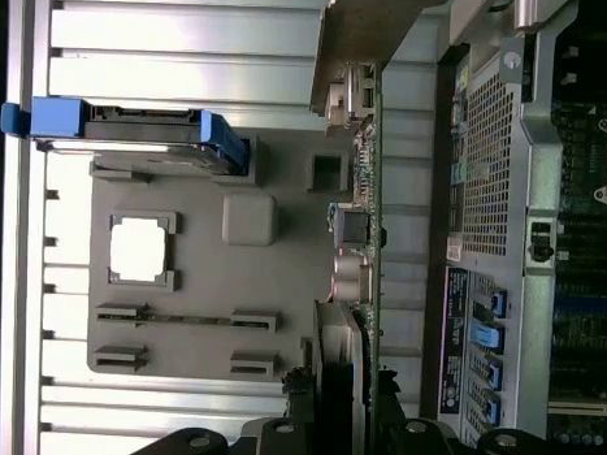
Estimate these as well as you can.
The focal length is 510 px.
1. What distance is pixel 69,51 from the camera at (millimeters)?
442 mm.
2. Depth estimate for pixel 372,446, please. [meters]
0.123 m.
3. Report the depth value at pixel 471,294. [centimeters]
40.2 cm.
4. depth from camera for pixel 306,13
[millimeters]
428 mm.
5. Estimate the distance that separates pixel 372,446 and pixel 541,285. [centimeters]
17.1 cm.
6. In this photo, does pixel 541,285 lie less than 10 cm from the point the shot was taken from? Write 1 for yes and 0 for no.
0
